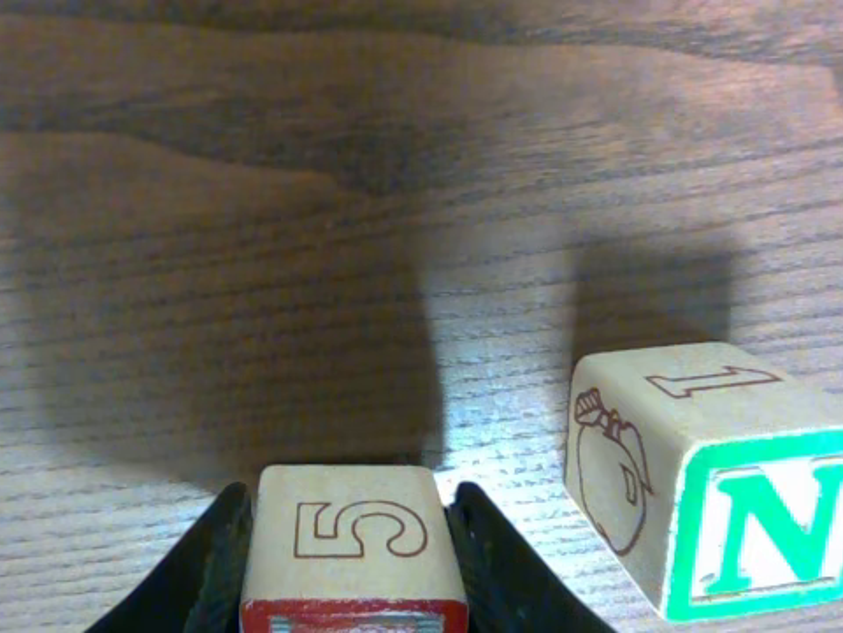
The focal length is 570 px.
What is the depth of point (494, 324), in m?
0.10
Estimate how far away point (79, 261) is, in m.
0.09
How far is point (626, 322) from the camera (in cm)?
9.9
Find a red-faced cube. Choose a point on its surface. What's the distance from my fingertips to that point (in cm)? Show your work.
Where the fingertips would meet: at (335, 519), depth ≈ 9.5 cm
Red-faced cube: at (350, 560), depth ≈ 7.6 cm
Ahead = object depth - fingertip depth = 7.6 - 9.5 = -1.9 cm
Right of the fingertips ≈ 0.2 cm
Down from the fingertips ≈ -0.1 cm
Straight-line distance = √(ahead² + right² + down²) = √((-1.9)² + 0.2² + (-0.1)²) = 1.9 cm
